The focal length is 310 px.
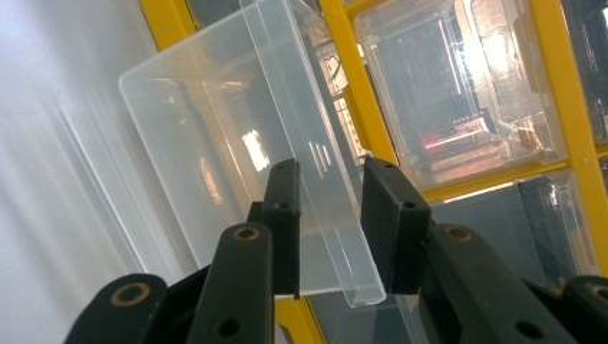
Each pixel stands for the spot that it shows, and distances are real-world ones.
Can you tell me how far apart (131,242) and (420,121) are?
0.174 m

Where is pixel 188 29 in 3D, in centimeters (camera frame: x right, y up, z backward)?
(-7.4, 9.2, -20.1)

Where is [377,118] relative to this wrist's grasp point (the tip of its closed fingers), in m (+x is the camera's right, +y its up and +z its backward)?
(0.035, 0.038, -0.073)

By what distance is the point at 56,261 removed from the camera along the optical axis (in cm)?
11.7

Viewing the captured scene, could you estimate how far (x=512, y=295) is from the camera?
0.052m

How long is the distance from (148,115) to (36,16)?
6.0 centimetres

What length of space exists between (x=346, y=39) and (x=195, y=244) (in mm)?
144

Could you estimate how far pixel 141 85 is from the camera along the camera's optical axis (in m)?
0.161

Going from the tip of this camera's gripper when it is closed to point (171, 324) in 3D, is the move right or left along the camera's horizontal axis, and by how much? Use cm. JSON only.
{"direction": "left", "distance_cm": 3.4}

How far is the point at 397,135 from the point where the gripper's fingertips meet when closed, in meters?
0.099

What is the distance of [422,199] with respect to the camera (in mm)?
80

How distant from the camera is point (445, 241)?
0.221 ft

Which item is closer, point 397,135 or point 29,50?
point 29,50

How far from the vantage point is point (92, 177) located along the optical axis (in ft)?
0.458

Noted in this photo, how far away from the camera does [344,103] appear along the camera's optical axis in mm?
187

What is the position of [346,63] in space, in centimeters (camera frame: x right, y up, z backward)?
(2.5, 6.3, -18.1)

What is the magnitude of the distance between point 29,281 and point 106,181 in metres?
0.050

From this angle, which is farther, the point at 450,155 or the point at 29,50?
the point at 450,155

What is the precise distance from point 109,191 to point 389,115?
0.514 feet

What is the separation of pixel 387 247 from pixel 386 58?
0.143 metres

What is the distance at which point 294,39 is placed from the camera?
0.101 meters

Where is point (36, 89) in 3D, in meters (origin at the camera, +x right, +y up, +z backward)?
(-0.111, 0.034, -0.129)

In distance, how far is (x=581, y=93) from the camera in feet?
0.510

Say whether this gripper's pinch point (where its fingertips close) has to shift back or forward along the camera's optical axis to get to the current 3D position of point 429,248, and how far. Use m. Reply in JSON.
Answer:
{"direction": "back", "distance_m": 0.042}

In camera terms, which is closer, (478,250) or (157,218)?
(478,250)

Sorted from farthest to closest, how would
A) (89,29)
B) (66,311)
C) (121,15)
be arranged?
(121,15) > (89,29) > (66,311)

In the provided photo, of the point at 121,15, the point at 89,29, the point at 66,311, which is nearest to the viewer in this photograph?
the point at 66,311
